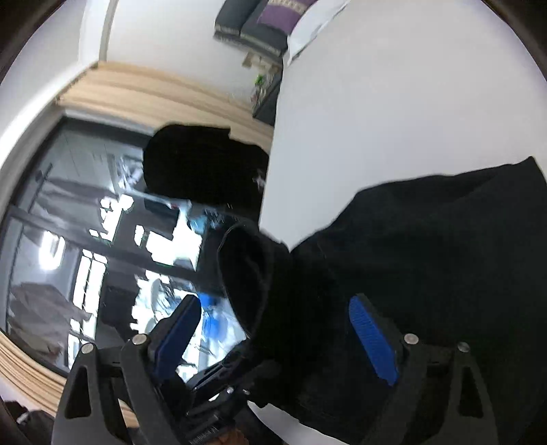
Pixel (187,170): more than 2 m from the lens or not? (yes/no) No
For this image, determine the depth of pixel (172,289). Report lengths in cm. Around 216.8 cm
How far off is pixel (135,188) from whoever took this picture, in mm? Around 2008 mm
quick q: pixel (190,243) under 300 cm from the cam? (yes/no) Yes
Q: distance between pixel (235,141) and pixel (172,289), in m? Around 1.784 m
